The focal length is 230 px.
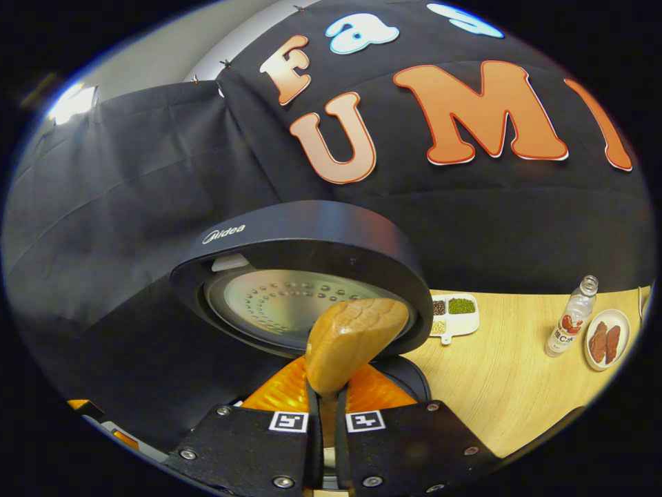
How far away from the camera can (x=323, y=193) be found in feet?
2.340

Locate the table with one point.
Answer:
(502, 386)

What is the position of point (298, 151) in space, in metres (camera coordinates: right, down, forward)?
(-0.104, -0.368, 0.671)

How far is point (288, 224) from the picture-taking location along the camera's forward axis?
0.103 meters

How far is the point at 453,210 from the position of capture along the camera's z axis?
0.499 meters

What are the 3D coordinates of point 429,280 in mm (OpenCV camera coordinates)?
(318, 116, 660)

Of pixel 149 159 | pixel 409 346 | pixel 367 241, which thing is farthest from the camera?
pixel 149 159

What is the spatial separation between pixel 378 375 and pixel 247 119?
930 millimetres

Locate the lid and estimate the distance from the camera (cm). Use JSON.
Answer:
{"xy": [302, 241], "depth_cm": 9.4}

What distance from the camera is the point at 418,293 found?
0.112m

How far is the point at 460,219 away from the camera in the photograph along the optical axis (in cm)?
50.0

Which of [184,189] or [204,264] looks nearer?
[204,264]

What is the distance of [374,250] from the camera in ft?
0.311

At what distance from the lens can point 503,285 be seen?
0.490 m

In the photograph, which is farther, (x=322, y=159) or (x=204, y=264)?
(x=322, y=159)

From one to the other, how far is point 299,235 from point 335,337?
5.0 cm

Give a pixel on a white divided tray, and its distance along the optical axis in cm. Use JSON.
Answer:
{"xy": [453, 314], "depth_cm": 45.2}

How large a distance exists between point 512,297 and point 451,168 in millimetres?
405

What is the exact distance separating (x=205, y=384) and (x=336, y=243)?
1022 mm

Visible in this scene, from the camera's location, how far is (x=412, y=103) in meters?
0.396

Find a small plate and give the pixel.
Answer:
[605,338]

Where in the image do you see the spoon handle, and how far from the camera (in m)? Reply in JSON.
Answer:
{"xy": [350, 338], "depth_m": 0.077}

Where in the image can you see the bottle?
[571, 324]
